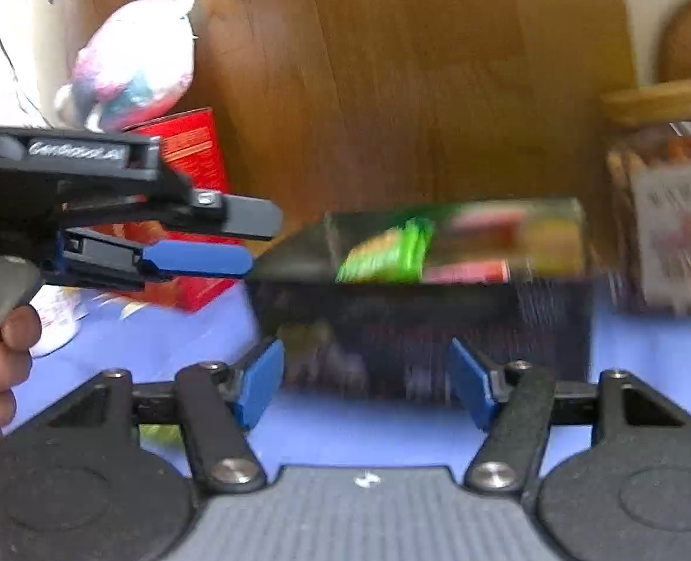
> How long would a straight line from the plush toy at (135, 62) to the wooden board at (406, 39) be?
Looks like 0.26 metres.
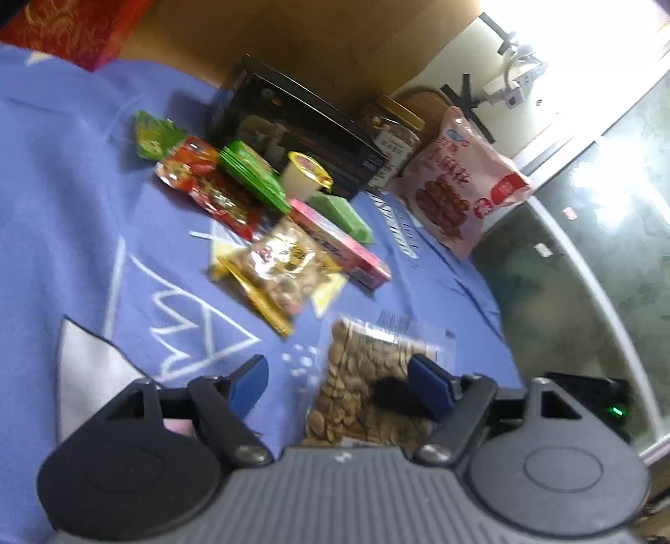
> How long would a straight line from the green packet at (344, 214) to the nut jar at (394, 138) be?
Looks like 0.21 metres.
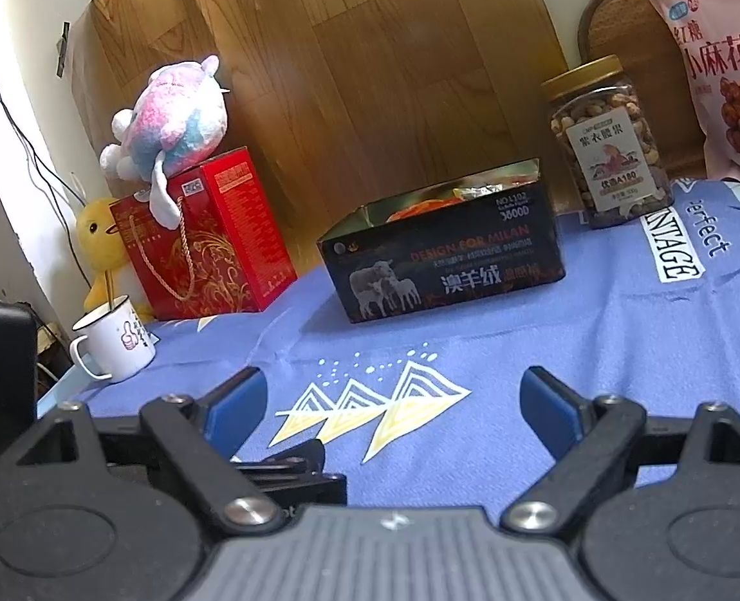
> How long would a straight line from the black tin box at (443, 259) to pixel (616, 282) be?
Looks like 0.14 metres.
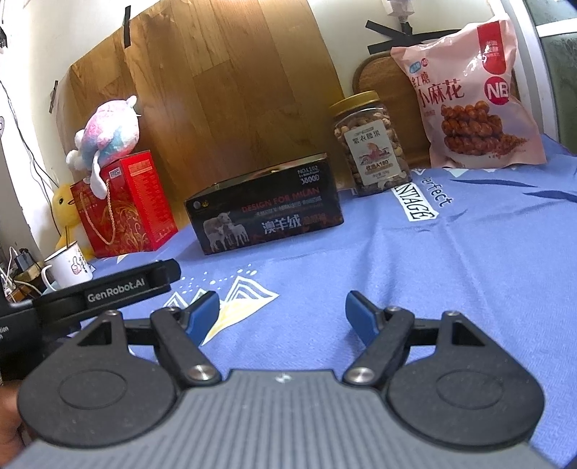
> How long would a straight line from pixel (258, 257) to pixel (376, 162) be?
Looks like 0.23 metres.
